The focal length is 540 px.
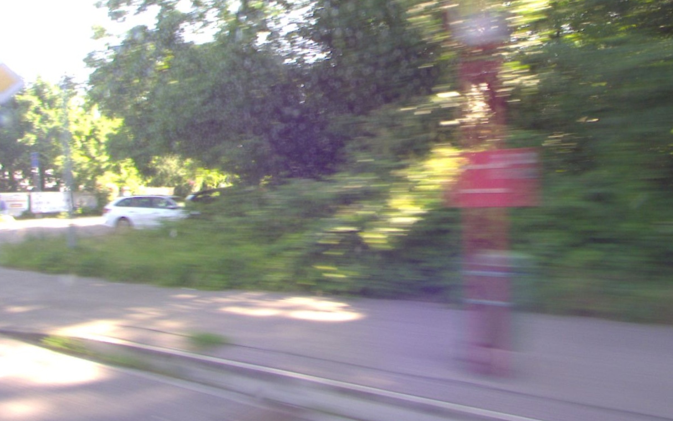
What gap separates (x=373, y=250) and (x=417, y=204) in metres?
1.03

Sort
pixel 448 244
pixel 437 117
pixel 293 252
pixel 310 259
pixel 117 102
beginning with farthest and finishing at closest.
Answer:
pixel 117 102 → pixel 437 117 → pixel 293 252 → pixel 310 259 → pixel 448 244

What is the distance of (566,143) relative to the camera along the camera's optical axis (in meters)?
11.6

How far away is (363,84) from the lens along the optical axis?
1451 centimetres

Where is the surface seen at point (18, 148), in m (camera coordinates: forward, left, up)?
(33.48, 19.50, 3.65)

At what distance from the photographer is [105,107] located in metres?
21.7

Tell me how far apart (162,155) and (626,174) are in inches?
652

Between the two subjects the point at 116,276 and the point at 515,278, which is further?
the point at 116,276

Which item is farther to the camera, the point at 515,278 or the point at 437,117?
the point at 437,117

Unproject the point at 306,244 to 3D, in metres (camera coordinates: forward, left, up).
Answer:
(8.81, 0.48, -0.53)

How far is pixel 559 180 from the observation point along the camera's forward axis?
828cm

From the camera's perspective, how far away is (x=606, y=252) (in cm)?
699

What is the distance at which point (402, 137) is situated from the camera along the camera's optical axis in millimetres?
11168

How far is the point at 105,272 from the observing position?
10.8m

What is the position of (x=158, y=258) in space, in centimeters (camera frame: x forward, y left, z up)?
(1079, 351, -90)

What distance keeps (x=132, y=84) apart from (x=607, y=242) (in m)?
19.2

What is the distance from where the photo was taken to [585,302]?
6.27 m

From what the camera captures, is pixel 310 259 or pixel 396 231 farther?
pixel 310 259

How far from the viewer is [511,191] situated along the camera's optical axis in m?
4.09

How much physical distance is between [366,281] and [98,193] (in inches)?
1261

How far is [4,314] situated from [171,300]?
219 centimetres

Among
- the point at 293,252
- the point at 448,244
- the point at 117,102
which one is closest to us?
the point at 448,244

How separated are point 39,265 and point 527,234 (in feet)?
33.6
